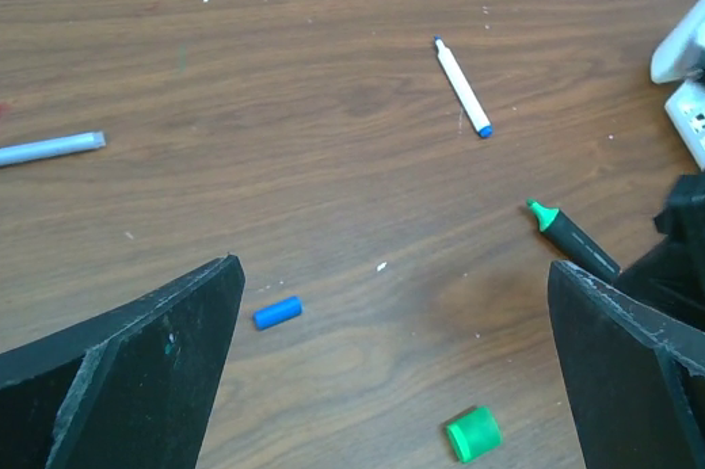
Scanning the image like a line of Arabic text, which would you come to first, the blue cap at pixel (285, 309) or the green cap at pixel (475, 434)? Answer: The green cap
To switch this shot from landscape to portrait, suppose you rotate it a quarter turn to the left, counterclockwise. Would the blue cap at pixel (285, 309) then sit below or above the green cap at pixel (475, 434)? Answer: Below
